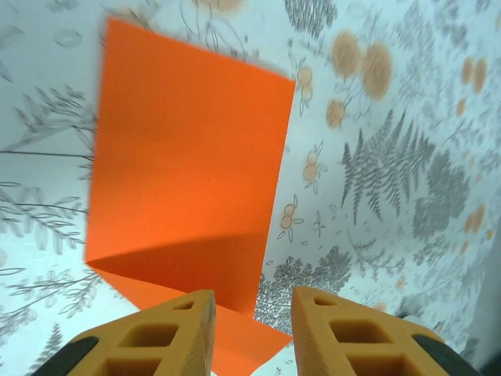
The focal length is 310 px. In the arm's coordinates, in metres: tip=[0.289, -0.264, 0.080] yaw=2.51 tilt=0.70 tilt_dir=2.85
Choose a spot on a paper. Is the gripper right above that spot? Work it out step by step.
Paper: at (189, 173)
Spot straight below the gripper: (162, 236)
Error right in the picture ≈ 0.015 m
Error up in the picture ≈ 0.028 m
Picture right, in the arm's axes = (cos(yaw), sin(yaw)) = (cos(2.51), sin(2.51)) = (-0.807, 0.590)
Picture up, in the arm's axes = (-sin(yaw), cos(yaw)) = (-0.590, -0.807)
Move = error right × picture right + error up × picture up = 0.015 × (-0.807, 0.590) + 0.028 × (-0.590, -0.807) = (-0.029, -0.014) m
New position = tip + move = (0.289, -0.264) + (-0.029, -0.014) = (0.260, -0.278) m
Distance to move = √((-0.029)² + (-0.014)²) = 0.032 m
Lined up (within 0.02 m)? 0.032 ≥ 0.02, so no
